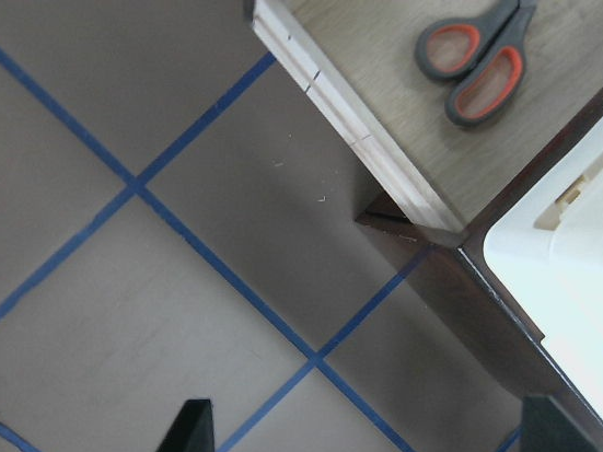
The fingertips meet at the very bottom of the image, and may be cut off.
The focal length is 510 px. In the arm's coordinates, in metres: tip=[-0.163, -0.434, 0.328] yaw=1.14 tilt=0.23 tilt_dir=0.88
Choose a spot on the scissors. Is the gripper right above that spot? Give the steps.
Scissors: at (476, 51)
Going straight down, the gripper lands at: (261, 269)
Offset right in the image ~ 0.138 m
Offset up in the image ~ 0.170 m
Image right, in the arm's axes = (cos(yaw), sin(yaw)) = (cos(1.14), sin(1.14)) = (0.418, 0.909)
Image up, in the arm's axes = (-sin(yaw), cos(yaw)) = (-0.909, 0.418)
Move = offset right * image right + offset up * image up = 0.138 * (0.418, 0.909) + 0.170 * (-0.909, 0.418) = (-0.097, 0.197) m
Goal = tip + move = (-0.163, -0.434) + (-0.097, 0.197) = (-0.260, -0.237) m
Length of the move = sqrt((-0.097)**2 + 0.197**2) = 0.220 m
Lined up (within 0.02 m)? 0.220 >= 0.02, so no
